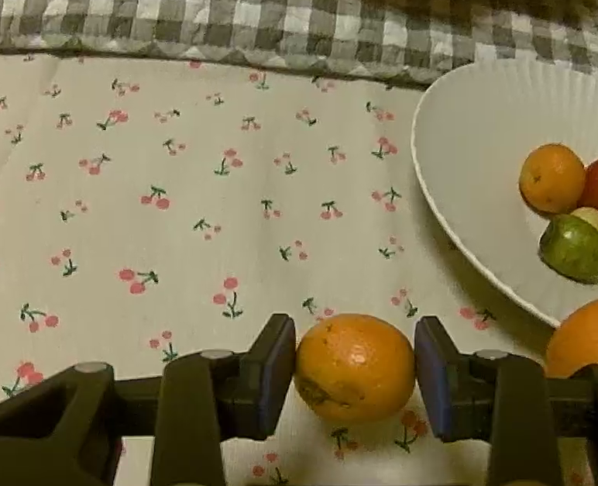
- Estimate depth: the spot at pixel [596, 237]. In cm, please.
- That's 24.6 cm.
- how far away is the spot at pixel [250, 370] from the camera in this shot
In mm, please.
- Approximately 116 mm.
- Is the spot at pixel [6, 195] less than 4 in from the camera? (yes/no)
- No
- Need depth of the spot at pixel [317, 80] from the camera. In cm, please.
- It's about 34.2 cm away.
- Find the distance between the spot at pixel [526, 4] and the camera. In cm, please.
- Roughly 36.8 cm.
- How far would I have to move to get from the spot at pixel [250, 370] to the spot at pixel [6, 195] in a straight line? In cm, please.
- It's about 20.3 cm.
